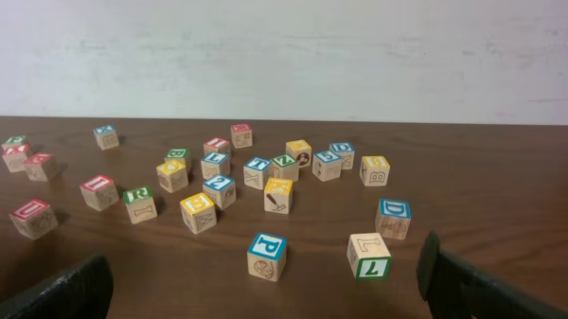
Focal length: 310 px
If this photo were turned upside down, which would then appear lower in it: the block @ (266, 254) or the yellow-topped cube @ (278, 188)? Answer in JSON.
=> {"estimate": "the yellow-topped cube"}
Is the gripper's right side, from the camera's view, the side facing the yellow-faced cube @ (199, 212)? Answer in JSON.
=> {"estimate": "no"}
